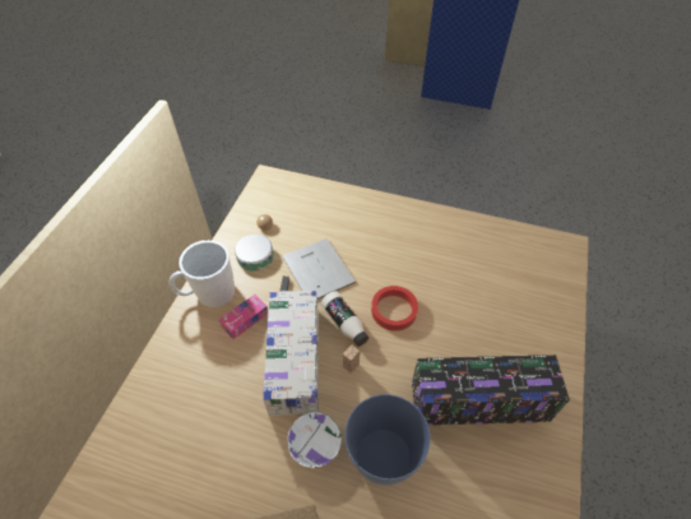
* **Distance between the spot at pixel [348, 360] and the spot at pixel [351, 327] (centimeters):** 8
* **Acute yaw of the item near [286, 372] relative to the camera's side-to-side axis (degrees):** 88
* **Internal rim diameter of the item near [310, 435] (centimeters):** 9
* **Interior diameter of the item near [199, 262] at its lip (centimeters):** 9
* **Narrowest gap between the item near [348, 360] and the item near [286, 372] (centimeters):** 5
